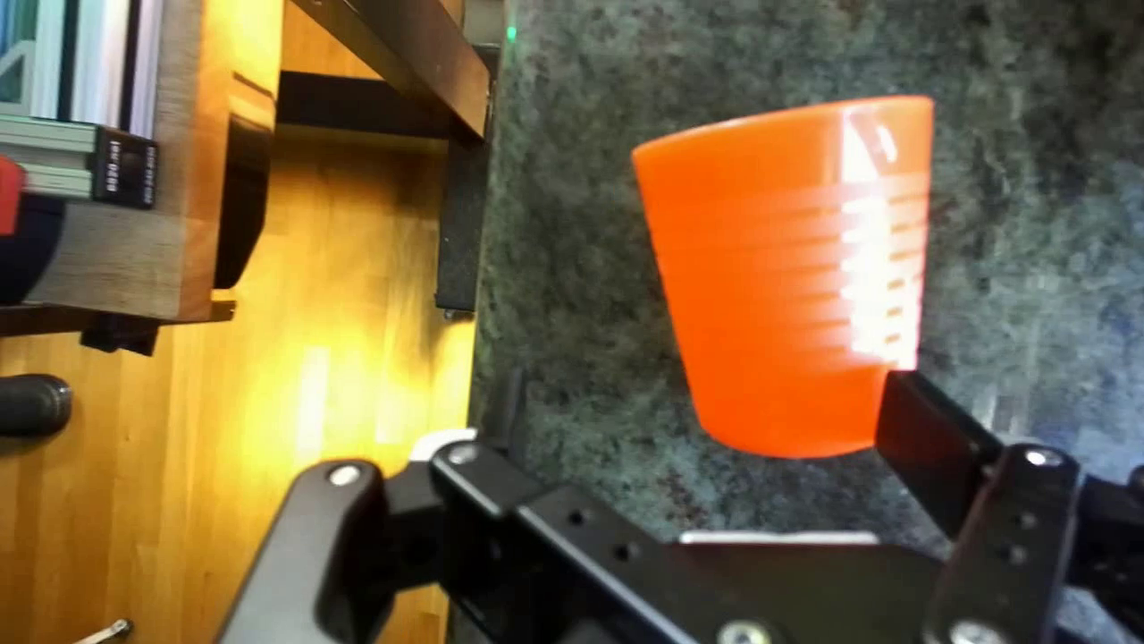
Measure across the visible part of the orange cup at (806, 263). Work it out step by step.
Real span ≈ 8.5 cm
Edge pixels: (779, 112), (841, 454)
Span in the image = √((841 − 779)² + (454 − 112)²) = 348 px
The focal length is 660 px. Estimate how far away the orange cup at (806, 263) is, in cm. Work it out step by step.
Depth = focal length × real span / span in the image = 660 × 8.5 / 348 = 16.1 cm
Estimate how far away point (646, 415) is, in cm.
22.3
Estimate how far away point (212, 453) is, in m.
1.271
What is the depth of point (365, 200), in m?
1.208
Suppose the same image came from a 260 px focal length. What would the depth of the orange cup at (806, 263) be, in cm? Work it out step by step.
Depth = focal length × real span / span in the image = 260 × 8.5 / 348 = 6.4 cm
